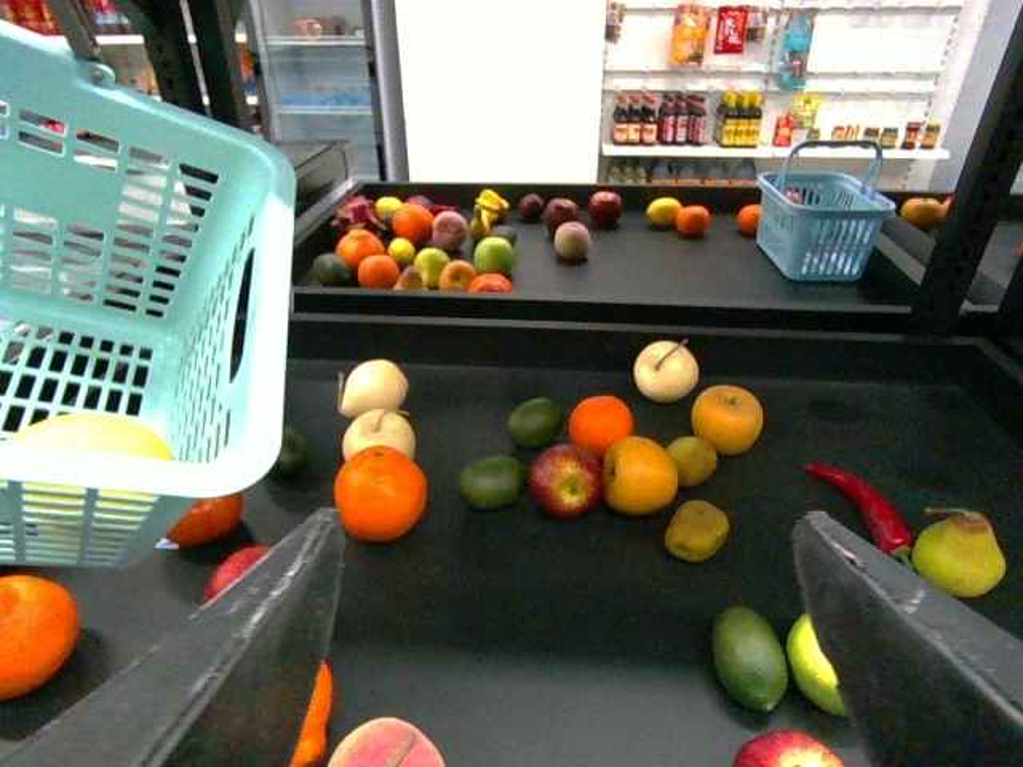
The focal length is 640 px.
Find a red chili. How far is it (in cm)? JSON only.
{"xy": [892, 539], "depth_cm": 66.3}
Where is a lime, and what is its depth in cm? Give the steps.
Pixel: (747, 651)
Opposite edges: (717, 675), (780, 643)
Span in pixels = sqrt((780 - 717)^2 + (675 - 643)^2) = 71 px
True span: about 5.8 cm
Depth = focal length * true span / span in pixels = 640 * 5.8 / 71 = 52.3 cm
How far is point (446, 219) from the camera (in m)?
1.592
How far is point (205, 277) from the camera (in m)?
0.490
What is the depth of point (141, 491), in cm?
27.3
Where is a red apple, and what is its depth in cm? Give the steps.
Pixel: (566, 478)
Opposite edges: (528, 480), (601, 480)
Span in pixels = 601 - 528 = 73 px
True span: about 8.1 cm
Depth = focal length * true span / span in pixels = 640 * 8.1 / 73 = 71.0 cm
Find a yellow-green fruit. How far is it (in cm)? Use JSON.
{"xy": [956, 552], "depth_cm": 60.3}
